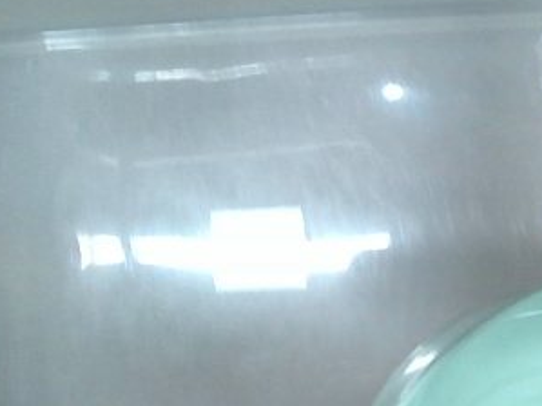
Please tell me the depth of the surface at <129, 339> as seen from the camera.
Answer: 36.0 cm
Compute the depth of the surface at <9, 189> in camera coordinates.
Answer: 37.7 cm
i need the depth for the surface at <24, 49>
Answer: 37.9 cm
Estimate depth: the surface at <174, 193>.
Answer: 36.0 cm
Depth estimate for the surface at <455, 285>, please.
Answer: 32.9 cm
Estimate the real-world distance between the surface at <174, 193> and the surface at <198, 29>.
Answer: 8.0 cm
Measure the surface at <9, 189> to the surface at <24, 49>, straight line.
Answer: 6.9 cm
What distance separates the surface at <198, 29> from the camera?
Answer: 36.2 cm
